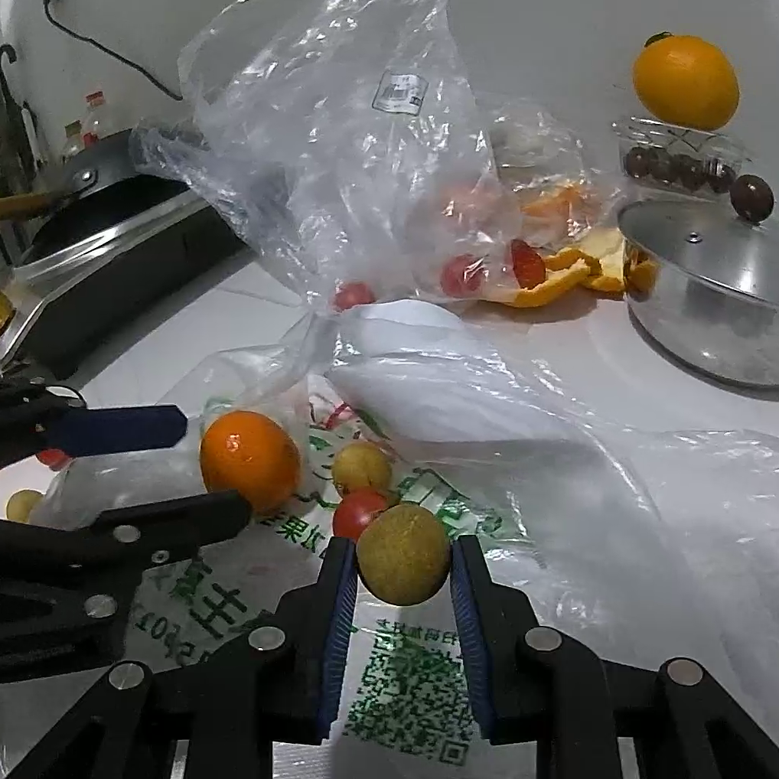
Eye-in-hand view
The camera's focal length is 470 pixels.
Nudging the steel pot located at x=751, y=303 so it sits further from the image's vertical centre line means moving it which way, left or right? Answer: Right.
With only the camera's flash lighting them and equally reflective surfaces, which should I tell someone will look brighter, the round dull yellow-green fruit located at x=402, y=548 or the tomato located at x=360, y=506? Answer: The round dull yellow-green fruit.
